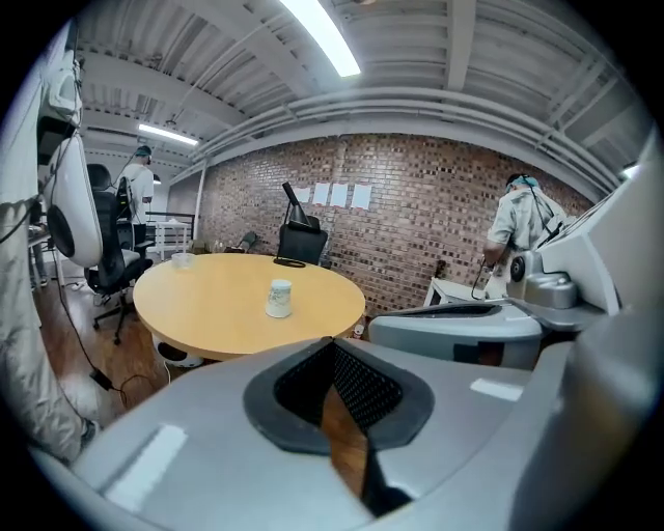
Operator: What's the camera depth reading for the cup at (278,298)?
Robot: 0.405 meters
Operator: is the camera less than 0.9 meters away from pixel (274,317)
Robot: Yes
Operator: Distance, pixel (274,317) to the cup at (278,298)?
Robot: 0.057 meters
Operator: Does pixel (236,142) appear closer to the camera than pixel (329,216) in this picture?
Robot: No
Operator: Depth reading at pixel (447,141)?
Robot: 1.322 meters
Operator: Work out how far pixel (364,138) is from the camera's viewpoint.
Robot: 1.719 meters
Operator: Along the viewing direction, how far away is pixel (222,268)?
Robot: 0.692 meters
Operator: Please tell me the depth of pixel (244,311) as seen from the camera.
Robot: 0.392 meters
